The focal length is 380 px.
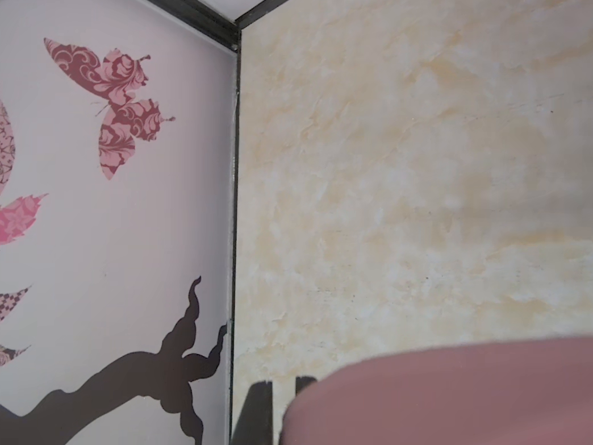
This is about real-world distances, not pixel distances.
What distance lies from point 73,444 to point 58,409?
4.2 cm

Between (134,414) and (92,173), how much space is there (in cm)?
29.3

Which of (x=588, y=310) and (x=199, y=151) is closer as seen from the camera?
(x=588, y=310)

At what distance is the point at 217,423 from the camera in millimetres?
593

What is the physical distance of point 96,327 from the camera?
469 mm

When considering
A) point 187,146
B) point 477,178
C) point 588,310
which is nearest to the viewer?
point 588,310

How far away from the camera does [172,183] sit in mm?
565

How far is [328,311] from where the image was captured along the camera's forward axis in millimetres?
449

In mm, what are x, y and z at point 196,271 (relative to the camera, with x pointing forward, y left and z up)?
(585, 155, -68)

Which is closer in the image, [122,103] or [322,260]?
[322,260]

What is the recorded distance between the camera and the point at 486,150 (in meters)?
0.358

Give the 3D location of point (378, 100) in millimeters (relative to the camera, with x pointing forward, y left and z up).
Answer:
(434, -93, 133)

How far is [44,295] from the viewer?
16.75 inches

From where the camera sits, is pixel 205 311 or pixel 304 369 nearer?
pixel 304 369

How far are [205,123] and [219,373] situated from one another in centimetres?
37.2

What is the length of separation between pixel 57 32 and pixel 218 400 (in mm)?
529

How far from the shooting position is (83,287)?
459 millimetres

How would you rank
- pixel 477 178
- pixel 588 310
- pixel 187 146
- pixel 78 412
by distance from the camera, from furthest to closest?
pixel 187 146 → pixel 78 412 → pixel 477 178 → pixel 588 310

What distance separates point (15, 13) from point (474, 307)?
0.572 meters

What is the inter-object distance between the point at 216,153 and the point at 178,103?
0.098 metres

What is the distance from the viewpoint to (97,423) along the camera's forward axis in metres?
0.462

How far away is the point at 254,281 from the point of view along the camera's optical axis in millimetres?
529

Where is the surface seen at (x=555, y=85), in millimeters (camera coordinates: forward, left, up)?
(328, -220, 111)
